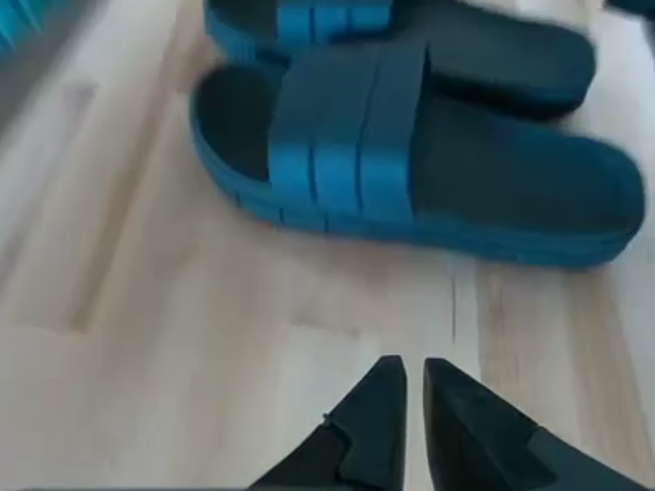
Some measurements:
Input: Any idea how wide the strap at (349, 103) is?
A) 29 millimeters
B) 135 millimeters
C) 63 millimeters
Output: C
